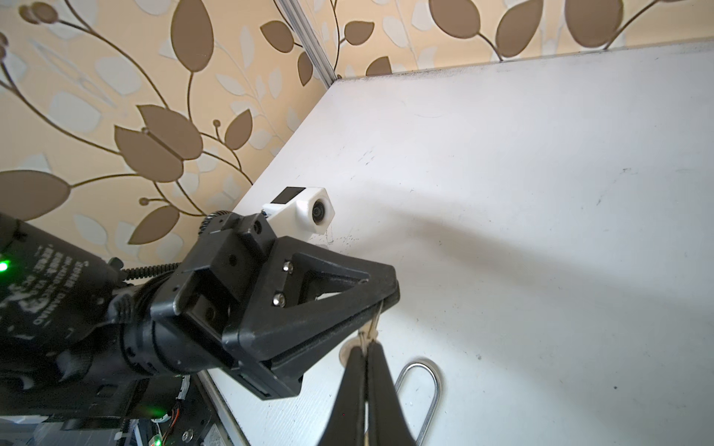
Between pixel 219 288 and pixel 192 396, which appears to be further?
pixel 192 396

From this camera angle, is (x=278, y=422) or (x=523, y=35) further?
(x=523, y=35)

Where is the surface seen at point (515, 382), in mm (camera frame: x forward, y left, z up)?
(237, -141, -147)

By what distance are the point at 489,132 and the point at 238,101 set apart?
1.992 feet

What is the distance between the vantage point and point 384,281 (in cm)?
14.0

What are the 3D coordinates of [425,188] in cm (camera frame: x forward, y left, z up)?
(40.4, -9.6, 4.3)

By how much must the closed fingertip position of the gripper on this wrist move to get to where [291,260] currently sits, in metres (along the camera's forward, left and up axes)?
(0.058, 0.044, 0.025)

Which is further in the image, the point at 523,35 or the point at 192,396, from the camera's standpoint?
the point at 523,35

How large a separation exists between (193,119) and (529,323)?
2.410ft

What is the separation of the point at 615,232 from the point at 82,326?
0.43 m

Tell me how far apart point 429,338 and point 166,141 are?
65.4cm

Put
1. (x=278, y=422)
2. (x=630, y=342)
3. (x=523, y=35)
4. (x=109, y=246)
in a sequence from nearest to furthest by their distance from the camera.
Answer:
(x=630, y=342) < (x=278, y=422) < (x=523, y=35) < (x=109, y=246)

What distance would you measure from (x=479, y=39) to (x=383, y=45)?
236mm

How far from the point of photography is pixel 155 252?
59.1cm

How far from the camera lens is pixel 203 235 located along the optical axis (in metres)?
0.14

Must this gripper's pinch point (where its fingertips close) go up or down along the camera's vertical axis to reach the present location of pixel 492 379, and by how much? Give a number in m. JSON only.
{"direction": "down", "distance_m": 0.099}

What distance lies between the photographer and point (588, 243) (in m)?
0.27

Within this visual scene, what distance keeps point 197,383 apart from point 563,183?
1.910 feet

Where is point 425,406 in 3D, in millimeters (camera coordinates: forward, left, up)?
(257, -61, -183)

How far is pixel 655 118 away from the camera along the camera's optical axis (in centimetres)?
30.9

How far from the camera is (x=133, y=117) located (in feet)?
1.67

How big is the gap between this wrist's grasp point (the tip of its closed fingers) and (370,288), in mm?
44

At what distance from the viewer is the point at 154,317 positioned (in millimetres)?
105

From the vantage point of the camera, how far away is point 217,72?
600 millimetres

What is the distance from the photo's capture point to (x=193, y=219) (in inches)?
25.01

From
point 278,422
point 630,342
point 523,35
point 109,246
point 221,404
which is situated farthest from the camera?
point 109,246

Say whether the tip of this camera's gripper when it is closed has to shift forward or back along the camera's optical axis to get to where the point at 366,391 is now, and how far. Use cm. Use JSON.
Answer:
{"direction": "back", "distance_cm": 2.3}
